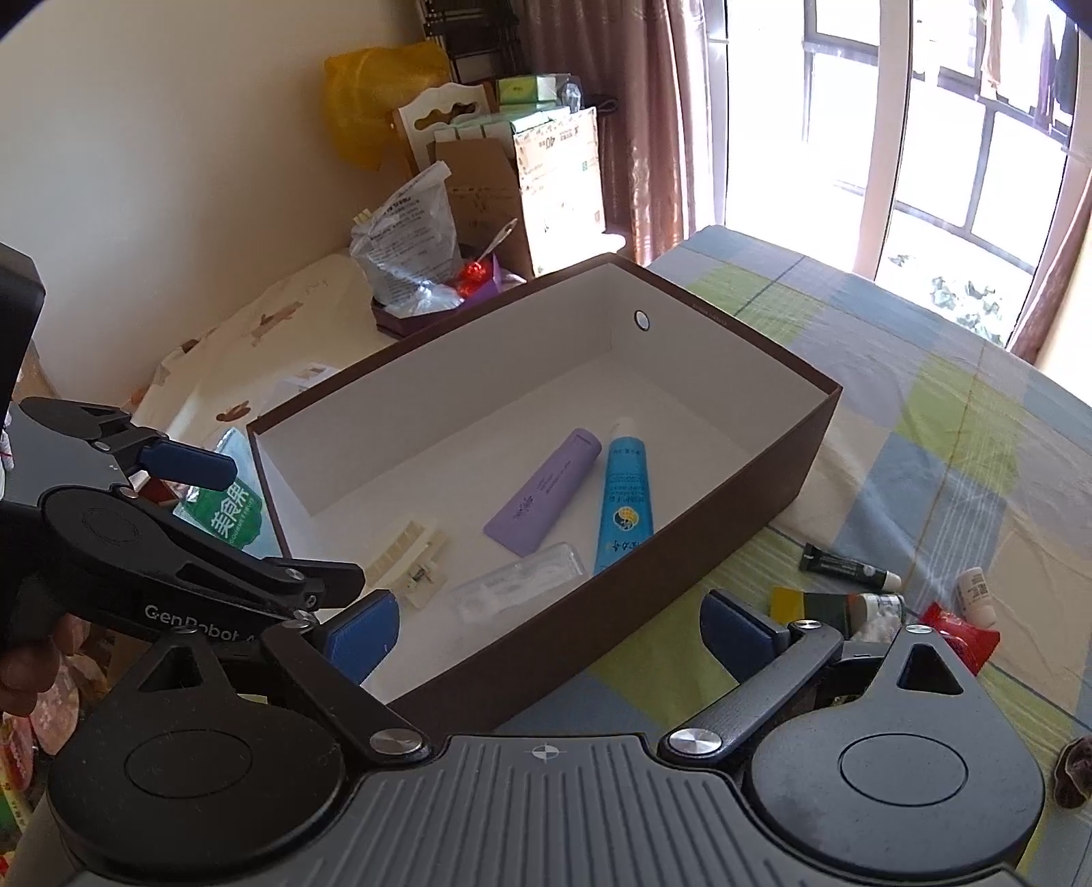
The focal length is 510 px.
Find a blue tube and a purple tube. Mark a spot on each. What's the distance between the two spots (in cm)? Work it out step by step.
Blue tube: at (627, 506), depth ≈ 38.0 cm
Purple tube: at (521, 525), depth ≈ 38.7 cm
Gap across the image ≈ 8.1 cm
Depth gap = 38.7 - 38.0 = 0.7 cm
Total distance = sqrt(gap across the image^2 + depth gap^2) = sqrt(8.1^2 + 0.7^2) = 8.1 cm
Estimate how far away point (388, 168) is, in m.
1.334
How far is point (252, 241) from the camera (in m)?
1.281
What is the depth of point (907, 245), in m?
2.011
